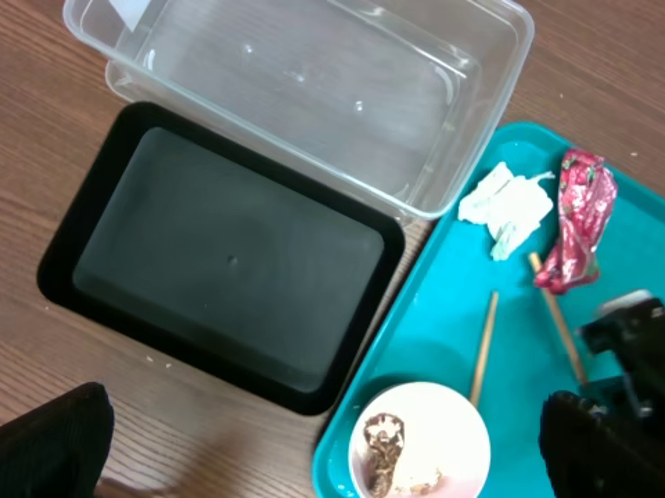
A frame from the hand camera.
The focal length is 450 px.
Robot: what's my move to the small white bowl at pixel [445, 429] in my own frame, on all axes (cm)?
10.5 to the right, then 24.7 down, then 21.8 forward

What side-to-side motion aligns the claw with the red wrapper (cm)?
24.3 to the right

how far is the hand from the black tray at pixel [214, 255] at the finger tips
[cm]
33.5

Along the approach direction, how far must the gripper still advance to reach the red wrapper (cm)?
33.4

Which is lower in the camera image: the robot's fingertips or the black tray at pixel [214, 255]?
the robot's fingertips

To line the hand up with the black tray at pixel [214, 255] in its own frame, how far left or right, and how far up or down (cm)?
10.5 to the left, then 11.3 down

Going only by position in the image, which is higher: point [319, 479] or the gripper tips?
the gripper tips

